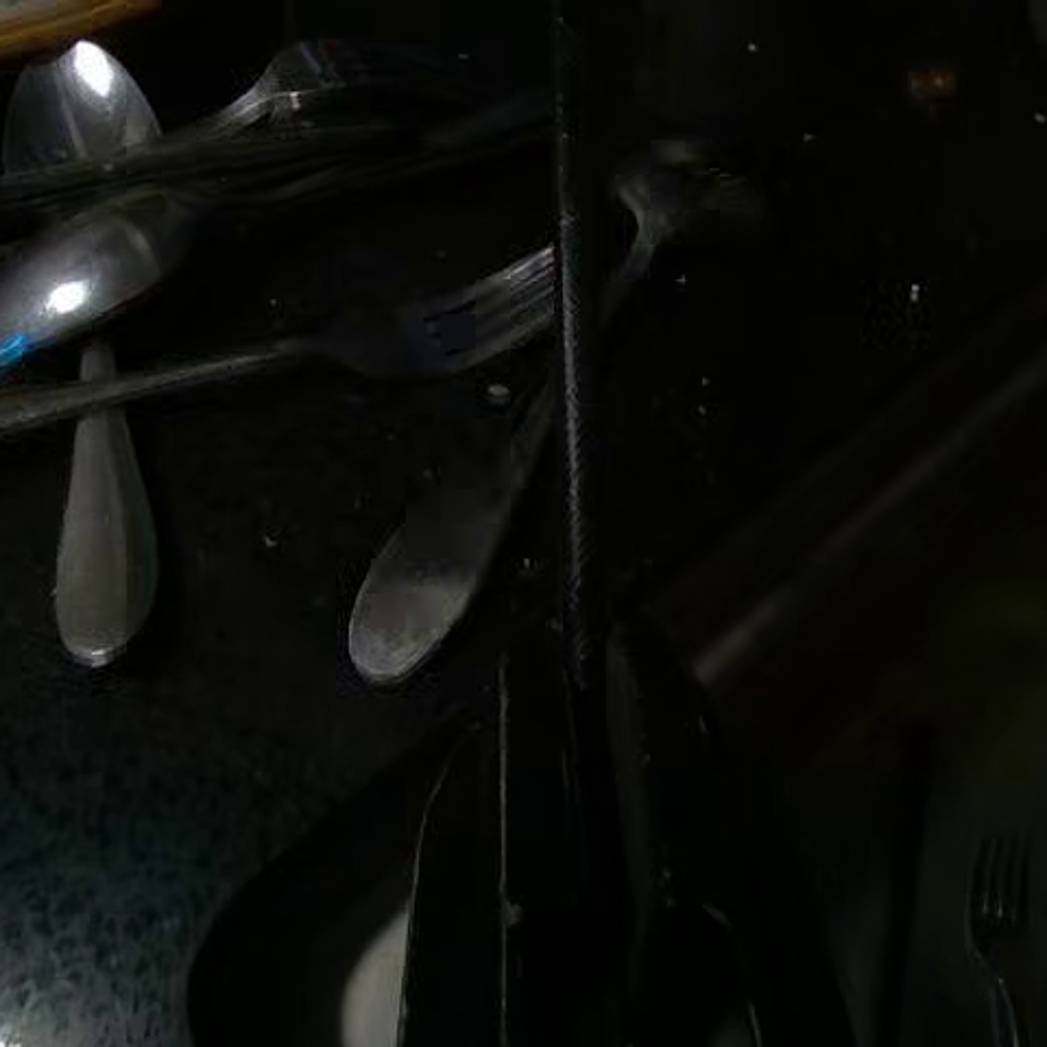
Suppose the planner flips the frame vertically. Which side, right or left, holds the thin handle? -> left
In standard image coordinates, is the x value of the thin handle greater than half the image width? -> no
